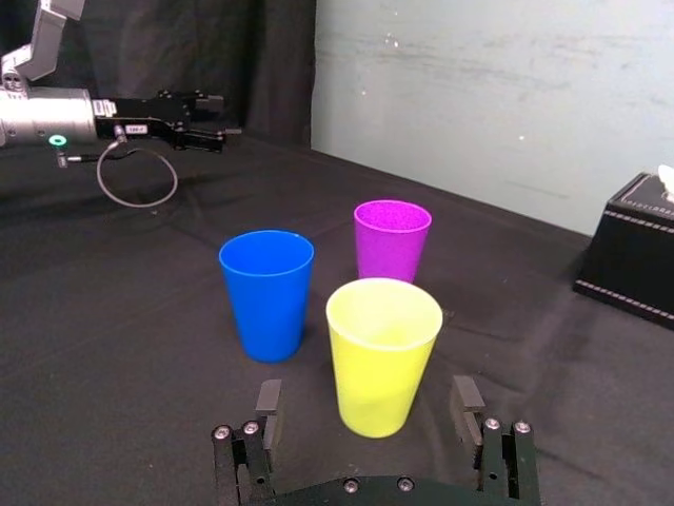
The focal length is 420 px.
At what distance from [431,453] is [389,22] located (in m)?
0.895

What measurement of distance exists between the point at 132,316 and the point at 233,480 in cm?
24.9

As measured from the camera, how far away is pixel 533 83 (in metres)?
0.728

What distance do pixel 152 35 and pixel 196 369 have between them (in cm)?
76.2

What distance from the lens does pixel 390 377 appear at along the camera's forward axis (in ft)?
0.716

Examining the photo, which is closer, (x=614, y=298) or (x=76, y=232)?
(x=614, y=298)

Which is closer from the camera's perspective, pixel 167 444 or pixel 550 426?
pixel 167 444

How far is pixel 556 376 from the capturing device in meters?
0.304

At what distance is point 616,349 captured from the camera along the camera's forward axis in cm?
33.4

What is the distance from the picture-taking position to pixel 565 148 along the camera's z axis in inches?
28.60

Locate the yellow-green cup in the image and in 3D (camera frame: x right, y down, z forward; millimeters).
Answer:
[381, 352], at (20, 46, 207)

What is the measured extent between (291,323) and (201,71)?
0.782 meters

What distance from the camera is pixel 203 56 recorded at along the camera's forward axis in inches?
34.02

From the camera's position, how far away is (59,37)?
374mm

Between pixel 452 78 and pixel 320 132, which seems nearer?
pixel 452 78

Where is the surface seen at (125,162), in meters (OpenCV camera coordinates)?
(-0.353, -0.159, 0.676)

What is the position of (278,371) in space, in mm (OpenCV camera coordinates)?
(-45, 80, 297)

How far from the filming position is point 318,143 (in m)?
1.157
